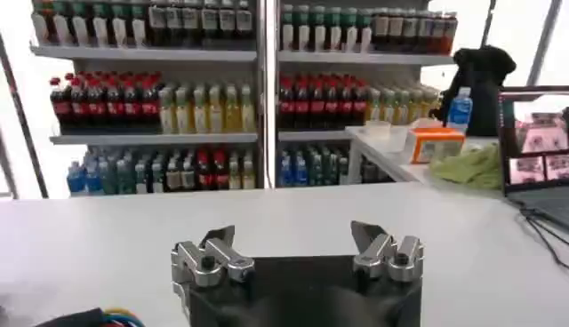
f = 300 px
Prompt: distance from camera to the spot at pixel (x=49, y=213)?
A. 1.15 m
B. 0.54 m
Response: B.

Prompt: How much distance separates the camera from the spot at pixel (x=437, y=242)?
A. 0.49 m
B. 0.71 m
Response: A.

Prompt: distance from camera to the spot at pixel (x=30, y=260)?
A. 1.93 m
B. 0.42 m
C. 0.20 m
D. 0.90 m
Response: B.

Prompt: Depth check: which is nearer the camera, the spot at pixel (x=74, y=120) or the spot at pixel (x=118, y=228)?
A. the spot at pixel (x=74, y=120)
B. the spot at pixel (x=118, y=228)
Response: B.

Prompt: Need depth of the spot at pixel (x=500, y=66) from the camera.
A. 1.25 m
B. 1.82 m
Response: A.

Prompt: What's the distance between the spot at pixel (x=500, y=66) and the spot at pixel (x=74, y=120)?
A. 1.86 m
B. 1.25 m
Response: A.

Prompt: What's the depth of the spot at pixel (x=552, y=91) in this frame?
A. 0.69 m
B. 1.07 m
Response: A.

